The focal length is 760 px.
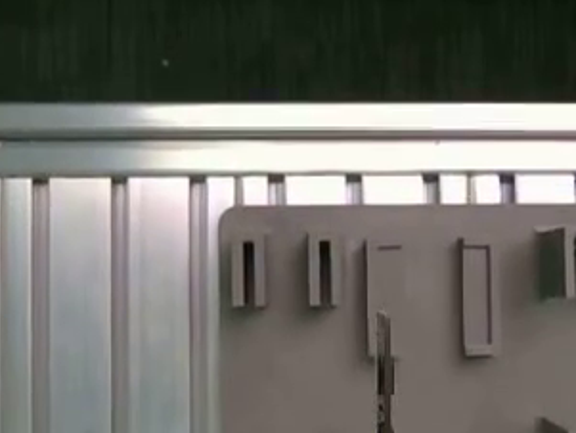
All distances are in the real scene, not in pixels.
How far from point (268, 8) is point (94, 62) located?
28.1 cm

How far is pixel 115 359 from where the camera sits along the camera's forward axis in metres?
0.381

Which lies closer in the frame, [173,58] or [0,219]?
[0,219]

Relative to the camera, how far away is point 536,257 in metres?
0.374

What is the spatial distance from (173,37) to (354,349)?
0.922 meters

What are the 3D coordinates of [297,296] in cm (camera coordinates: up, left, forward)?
(-4.0, -0.5, 37.6)

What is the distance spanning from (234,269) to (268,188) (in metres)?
0.054

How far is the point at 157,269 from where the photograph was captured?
1.263 feet

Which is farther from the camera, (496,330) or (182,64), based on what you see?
(182,64)

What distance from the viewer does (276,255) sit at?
378mm

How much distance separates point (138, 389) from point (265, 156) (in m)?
0.133

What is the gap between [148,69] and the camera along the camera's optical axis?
47.30 inches

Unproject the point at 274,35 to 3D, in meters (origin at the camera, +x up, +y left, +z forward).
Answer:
(0.279, 0.019, 1.199)

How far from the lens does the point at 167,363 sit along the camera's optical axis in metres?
0.380

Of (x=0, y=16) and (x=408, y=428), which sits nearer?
(x=408, y=428)

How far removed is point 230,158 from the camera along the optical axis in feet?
1.278

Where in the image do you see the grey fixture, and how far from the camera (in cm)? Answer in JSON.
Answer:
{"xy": [494, 430], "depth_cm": 36.6}

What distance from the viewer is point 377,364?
362mm
